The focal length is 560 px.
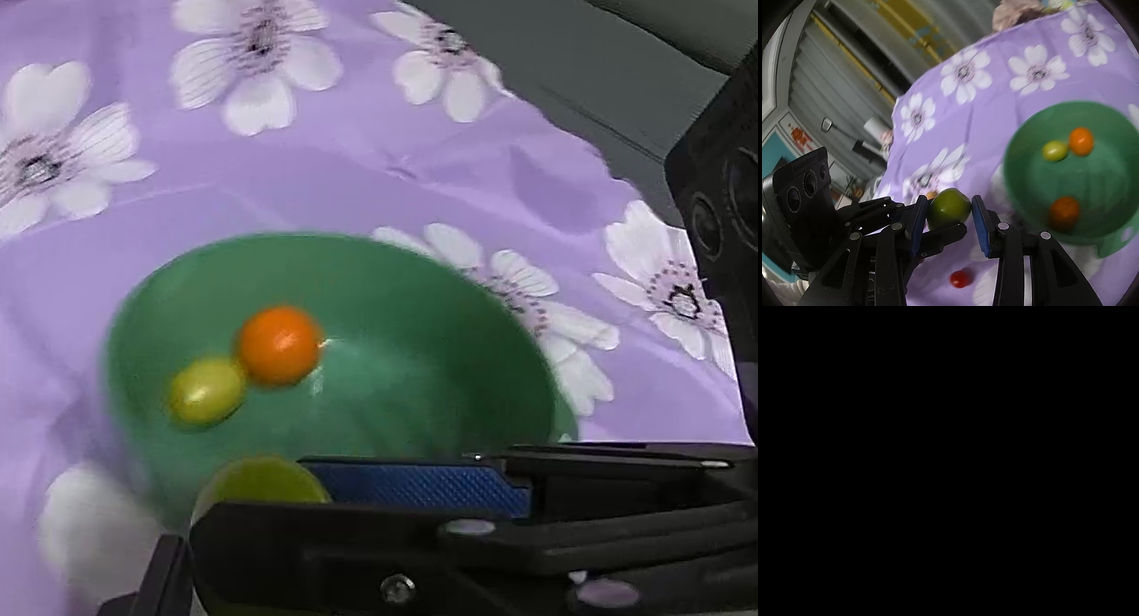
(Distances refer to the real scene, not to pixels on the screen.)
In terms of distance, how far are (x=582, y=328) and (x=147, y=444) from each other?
1.329ft

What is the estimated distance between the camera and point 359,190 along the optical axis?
0.615 m

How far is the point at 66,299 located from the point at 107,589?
0.218m

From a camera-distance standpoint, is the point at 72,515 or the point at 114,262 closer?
the point at 72,515

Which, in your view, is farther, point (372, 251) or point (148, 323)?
point (372, 251)

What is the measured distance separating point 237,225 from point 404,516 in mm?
422

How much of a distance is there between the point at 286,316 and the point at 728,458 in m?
0.242

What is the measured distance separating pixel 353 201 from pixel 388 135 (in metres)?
0.182

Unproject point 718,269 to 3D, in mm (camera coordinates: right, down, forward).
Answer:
(83, -13, 119)

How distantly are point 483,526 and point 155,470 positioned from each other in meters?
0.138

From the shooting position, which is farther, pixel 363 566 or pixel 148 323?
pixel 148 323

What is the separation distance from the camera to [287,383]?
31.1 centimetres

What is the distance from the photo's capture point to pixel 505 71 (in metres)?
0.717

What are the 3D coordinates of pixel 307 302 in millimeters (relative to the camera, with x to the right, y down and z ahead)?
(-42, -4, 332)

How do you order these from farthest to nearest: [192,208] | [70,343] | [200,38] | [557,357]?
[200,38]
[192,208]
[557,357]
[70,343]

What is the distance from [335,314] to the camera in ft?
1.118

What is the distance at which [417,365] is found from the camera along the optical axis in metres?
0.339

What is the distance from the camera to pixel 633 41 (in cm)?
70.8

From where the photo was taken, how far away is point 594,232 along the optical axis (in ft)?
2.136

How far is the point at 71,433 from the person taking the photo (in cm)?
22.4

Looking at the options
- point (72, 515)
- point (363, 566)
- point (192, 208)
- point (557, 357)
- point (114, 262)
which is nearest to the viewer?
point (363, 566)

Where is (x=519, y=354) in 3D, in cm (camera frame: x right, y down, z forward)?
(7.2, 2.2, 28.2)

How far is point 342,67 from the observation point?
69.8 cm
